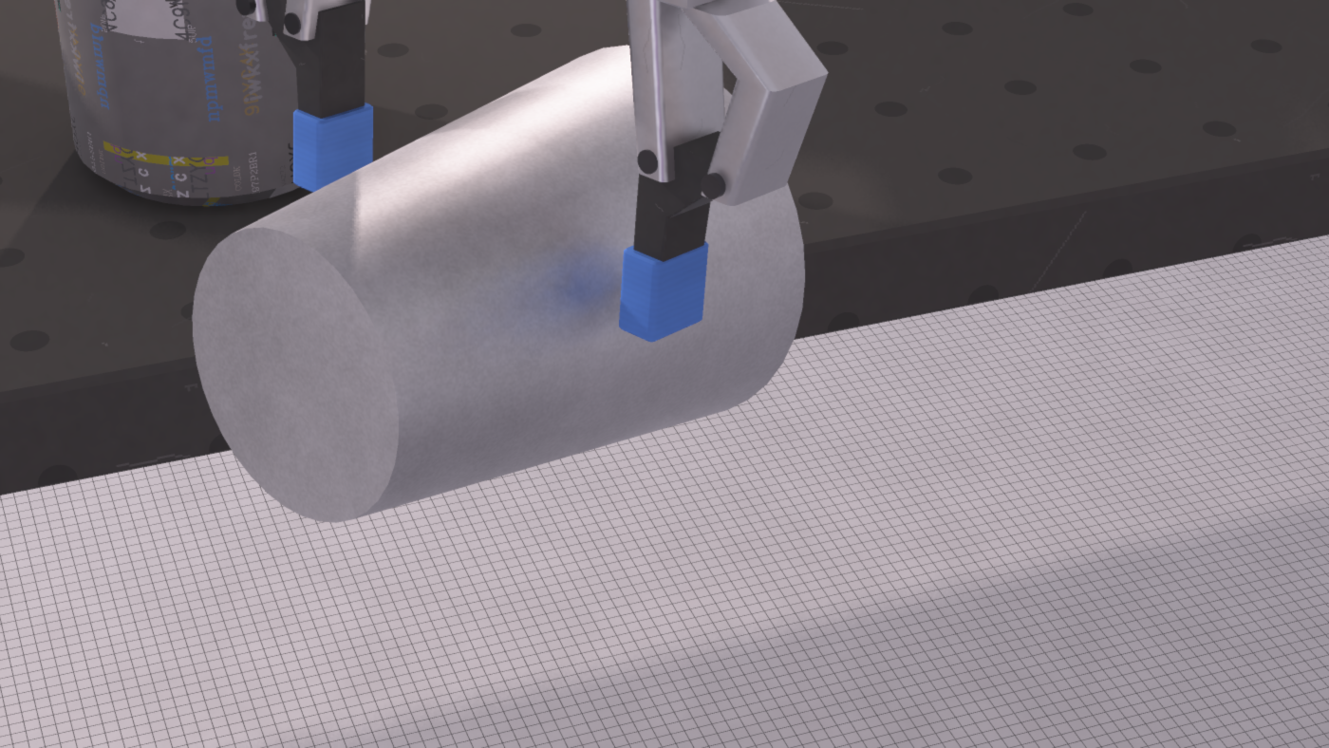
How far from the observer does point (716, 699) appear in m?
1.843

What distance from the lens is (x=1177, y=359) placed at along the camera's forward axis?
7.359 feet

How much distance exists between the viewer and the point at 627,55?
19.99 inches

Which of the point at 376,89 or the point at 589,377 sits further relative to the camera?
the point at 376,89

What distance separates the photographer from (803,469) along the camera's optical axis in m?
2.092

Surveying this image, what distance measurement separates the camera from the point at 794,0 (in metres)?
0.772

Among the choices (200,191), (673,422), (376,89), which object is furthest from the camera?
(376,89)

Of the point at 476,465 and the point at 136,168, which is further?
the point at 136,168

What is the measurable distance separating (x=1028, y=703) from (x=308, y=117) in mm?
1423

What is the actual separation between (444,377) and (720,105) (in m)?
0.071

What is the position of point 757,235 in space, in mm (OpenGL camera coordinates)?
(19, 28, -490)

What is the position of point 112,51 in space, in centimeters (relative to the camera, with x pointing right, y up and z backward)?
(-14.4, 8.4, -63.1)

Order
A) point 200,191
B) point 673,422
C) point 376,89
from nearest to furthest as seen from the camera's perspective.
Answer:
point 673,422 < point 200,191 < point 376,89

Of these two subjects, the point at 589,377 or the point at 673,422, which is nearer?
the point at 589,377

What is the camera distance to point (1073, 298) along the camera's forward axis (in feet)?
7.642

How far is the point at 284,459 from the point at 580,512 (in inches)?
62.06

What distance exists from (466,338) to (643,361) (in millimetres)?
45

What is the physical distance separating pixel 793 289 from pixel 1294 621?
1.521m

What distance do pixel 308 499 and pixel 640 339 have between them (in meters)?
0.071

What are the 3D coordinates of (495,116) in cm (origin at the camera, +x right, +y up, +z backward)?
(-3.4, 5.2, -48.4)

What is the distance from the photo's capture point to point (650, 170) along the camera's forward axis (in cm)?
43.5

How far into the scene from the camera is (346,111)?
1.648ft

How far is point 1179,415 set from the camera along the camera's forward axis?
2.167m
